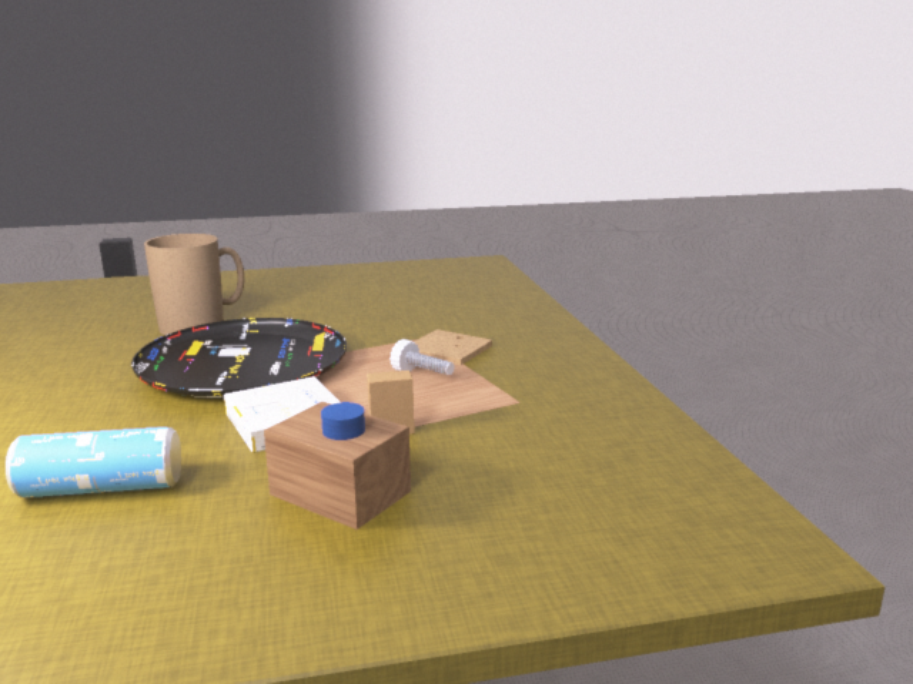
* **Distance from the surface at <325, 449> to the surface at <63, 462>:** 23 centimetres
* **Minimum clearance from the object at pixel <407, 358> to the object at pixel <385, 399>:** 11 centimetres
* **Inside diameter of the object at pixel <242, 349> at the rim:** 25 centimetres
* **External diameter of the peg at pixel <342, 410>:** 4 centimetres
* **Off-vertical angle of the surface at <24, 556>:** 90 degrees
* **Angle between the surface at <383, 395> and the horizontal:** 90 degrees
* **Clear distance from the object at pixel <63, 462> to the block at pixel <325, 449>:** 8 centimetres
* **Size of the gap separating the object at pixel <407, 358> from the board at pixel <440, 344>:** 3 centimetres
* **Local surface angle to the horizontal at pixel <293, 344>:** 1 degree
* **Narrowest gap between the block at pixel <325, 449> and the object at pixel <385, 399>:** 6 centimetres
